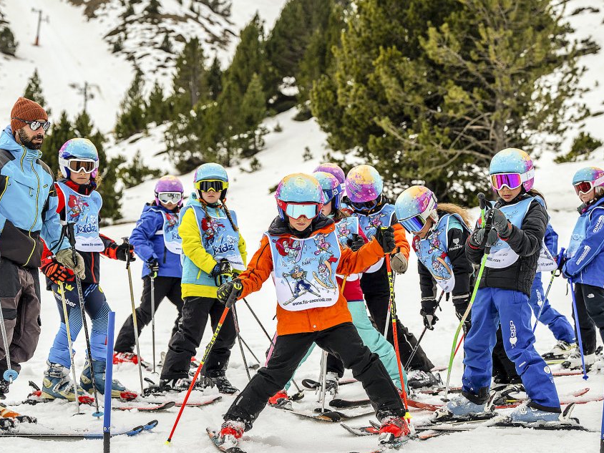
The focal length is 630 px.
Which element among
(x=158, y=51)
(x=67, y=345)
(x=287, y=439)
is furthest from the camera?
(x=158, y=51)

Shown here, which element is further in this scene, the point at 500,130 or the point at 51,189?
the point at 500,130

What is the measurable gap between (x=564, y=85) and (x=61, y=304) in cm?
1417

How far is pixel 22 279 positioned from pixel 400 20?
15385 millimetres

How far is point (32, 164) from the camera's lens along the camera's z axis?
4.59 meters

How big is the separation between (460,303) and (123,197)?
2230 cm

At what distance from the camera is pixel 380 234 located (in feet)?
14.1

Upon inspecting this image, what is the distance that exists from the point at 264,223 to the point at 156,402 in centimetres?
1418

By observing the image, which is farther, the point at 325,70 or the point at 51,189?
the point at 325,70

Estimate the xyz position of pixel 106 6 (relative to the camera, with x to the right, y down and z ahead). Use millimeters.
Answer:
(-23548, -26520, 75211)

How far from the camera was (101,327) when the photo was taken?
18.2 feet

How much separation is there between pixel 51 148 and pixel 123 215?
3592 mm

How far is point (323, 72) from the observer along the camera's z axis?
29225 millimetres

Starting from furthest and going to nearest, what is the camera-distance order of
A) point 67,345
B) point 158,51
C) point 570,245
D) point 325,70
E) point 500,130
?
1. point 158,51
2. point 325,70
3. point 500,130
4. point 570,245
5. point 67,345

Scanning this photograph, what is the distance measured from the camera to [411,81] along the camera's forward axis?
16416mm

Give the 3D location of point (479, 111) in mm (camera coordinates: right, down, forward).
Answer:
(4568, -2963, 16291)

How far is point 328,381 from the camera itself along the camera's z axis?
5.83 m

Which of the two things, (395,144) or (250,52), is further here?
(250,52)

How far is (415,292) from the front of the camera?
11.3 m

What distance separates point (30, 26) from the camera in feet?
232

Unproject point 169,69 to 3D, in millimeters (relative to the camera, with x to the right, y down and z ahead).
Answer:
(-12797, -15179, 60500)

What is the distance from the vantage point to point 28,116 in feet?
15.0

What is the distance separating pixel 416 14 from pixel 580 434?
15.1 meters
